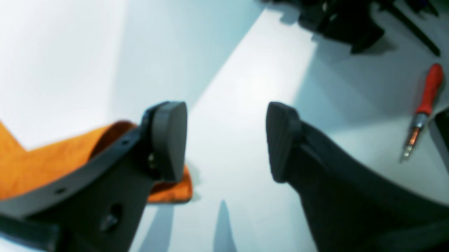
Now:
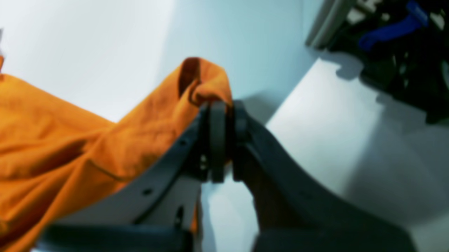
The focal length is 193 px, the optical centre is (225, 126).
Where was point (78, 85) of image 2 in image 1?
[43, 44]
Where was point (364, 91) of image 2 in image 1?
[302, 33]
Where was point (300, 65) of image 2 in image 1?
[248, 16]
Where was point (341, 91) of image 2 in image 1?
[283, 34]
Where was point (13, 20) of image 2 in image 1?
out of view
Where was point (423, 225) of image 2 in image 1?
[350, 130]
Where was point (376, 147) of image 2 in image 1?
[312, 75]
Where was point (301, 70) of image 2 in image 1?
[249, 19]
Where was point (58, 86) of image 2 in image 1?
[24, 47]
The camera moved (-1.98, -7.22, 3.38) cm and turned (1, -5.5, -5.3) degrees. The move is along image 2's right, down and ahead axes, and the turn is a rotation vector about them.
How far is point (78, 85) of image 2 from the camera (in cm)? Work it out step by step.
Match in image 1: (43, 44)
Lens distortion: small
With the camera's turn undone = (43, 44) rotated by (-1, 5.5, 5.3) degrees = (84, 40)
Parallax in y = 40 - 85 = -45 px
Pixels from centre = 40 - 126 = -86 px
Depth = (focal length · move down - pixels from centre · move ahead) / parallax = (193 · (-7.22) - (-86) · 3.38) / (-45) = (-1393.46 - (-290.68)) / (-45) = -1102.78 / (-45) = 24.5 cm
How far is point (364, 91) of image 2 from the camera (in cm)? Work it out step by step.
Match in image 1: (302, 33)
Lens distortion: small
With the camera's turn undone = (302, 33) rotated by (-1, 5.5, 5.3) degrees = (332, 42)
Parallax in y = 42 - 91 = -49 px
Pixels from centre = 42 - 126 = -84 px
Depth = (focal length · move down - pixels from centre · move ahead) / parallax = (193 · (-7.22) - (-84) · 3.38) / (-49) = (-1393.46 - (-283.92)) / (-49) = -1109.54 / (-49) = 22.6 cm
